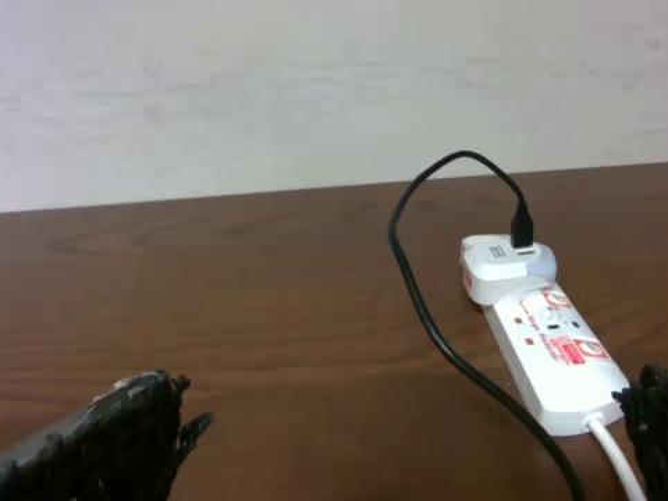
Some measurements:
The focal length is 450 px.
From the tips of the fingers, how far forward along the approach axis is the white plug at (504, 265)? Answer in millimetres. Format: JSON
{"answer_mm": 232}
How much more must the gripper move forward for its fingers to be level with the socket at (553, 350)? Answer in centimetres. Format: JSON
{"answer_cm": 16.9}
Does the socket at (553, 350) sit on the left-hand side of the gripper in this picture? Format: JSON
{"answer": false}
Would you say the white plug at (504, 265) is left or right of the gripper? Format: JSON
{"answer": "right"}
